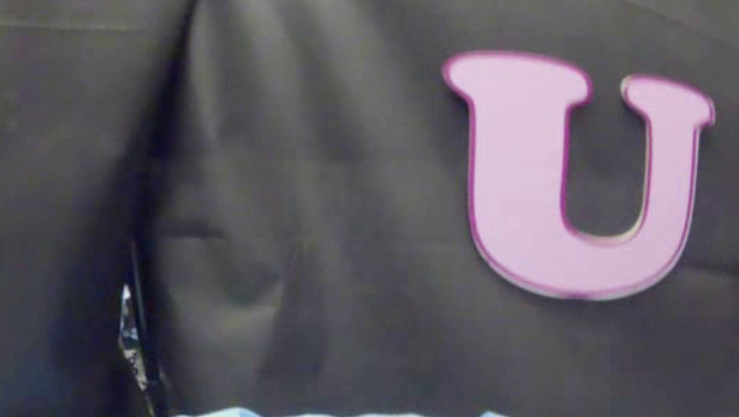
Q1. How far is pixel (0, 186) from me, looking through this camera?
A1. 9.6 in

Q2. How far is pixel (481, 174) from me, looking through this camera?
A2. 19.1 in

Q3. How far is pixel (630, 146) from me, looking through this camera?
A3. 18.4 in

